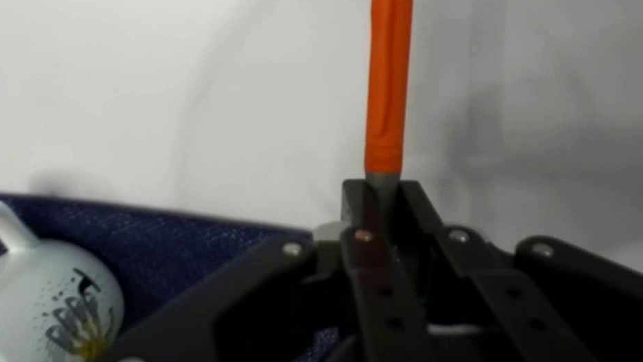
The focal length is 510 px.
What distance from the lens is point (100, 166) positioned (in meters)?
0.253

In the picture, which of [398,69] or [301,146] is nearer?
[398,69]

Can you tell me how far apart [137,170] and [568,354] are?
0.710 ft

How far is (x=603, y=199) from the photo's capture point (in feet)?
0.777

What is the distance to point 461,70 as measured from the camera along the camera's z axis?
0.710ft

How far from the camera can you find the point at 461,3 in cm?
20.5

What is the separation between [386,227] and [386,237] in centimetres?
3.5

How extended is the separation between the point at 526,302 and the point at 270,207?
16.8 centimetres

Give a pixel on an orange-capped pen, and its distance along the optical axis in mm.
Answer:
(388, 74), 151 mm

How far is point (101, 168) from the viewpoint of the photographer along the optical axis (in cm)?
25.3

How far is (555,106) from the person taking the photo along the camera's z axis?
22.0cm

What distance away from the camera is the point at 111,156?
0.249 meters

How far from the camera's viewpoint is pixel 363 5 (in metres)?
0.208

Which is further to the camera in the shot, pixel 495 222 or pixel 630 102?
pixel 495 222

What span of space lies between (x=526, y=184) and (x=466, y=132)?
0.038 metres

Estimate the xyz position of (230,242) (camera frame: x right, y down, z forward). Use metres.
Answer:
(-0.046, 0.031, 0.252)

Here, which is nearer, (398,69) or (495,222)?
(398,69)

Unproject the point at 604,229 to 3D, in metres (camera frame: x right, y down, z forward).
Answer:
(0.129, 0.022, 0.243)
